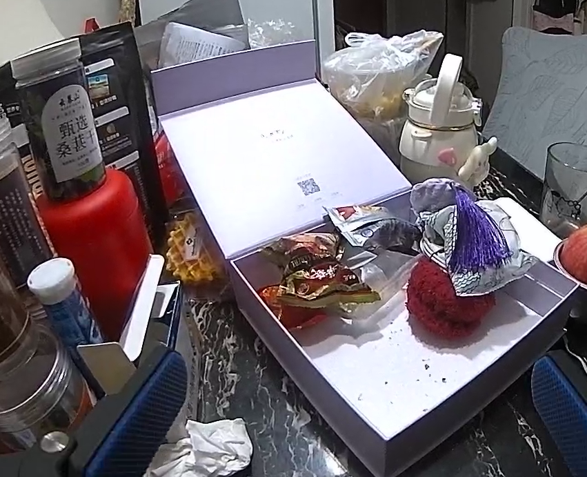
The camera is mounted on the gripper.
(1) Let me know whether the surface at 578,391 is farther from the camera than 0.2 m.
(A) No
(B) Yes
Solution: (A) No
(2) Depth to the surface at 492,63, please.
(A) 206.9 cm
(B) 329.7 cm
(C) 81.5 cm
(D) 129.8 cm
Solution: (A) 206.9 cm
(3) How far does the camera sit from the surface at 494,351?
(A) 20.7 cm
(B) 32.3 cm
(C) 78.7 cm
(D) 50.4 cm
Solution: (B) 32.3 cm
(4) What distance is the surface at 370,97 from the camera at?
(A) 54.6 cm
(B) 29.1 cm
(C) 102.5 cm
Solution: (A) 54.6 cm
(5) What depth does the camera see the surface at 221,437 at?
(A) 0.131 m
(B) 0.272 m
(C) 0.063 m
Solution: (B) 0.272 m
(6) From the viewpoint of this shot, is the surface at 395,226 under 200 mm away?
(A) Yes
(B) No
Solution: (B) No
